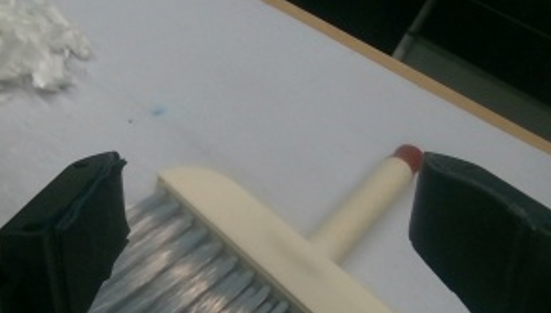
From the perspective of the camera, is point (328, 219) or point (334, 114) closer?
point (328, 219)

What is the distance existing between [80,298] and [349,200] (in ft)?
0.699

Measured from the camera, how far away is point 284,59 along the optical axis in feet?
1.287

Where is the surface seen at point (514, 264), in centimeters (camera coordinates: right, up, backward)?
(4.1, -1.9, -7.5)

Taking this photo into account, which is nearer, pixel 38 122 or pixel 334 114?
pixel 38 122

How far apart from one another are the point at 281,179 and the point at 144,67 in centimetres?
13.7

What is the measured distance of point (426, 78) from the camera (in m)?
0.523

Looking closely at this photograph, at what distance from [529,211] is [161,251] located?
0.151 metres

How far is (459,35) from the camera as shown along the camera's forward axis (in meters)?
1.571

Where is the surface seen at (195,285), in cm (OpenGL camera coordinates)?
(-3.6, -5.7, -18.0)

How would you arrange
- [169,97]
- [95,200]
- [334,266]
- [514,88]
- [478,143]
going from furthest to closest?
[514,88]
[478,143]
[169,97]
[334,266]
[95,200]

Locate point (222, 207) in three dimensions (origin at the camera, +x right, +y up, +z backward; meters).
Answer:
(-0.028, -0.027, -0.213)

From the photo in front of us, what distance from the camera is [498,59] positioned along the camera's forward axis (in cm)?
154.4

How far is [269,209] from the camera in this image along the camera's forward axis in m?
0.224

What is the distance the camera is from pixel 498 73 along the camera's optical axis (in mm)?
1563

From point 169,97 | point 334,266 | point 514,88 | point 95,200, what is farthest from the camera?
point 514,88

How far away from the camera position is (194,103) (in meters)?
0.290

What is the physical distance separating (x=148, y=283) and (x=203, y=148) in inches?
4.06

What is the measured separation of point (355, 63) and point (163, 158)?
271 mm

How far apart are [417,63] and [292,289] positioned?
5.382ft

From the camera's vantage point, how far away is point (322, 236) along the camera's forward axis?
0.760 feet

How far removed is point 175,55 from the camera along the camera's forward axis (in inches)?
13.01
